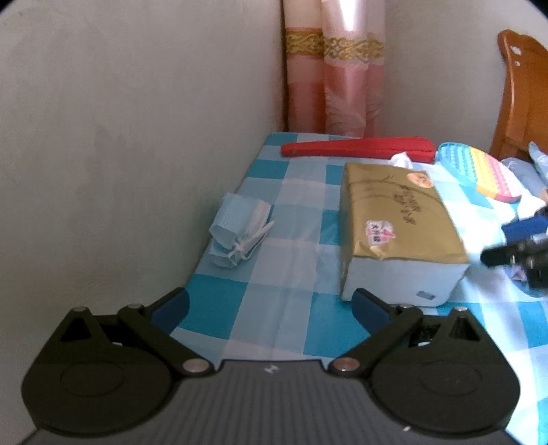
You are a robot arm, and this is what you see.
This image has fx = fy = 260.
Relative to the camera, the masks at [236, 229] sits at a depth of 221 mm.
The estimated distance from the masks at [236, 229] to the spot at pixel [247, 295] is 57 mm.
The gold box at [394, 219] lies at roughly 178 mm from the camera.
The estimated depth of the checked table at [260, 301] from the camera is 205 mm.
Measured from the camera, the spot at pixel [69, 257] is 96 mm away.
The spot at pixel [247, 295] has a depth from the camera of 210 mm.
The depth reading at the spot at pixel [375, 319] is 104 mm.
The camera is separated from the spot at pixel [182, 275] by 215 mm.
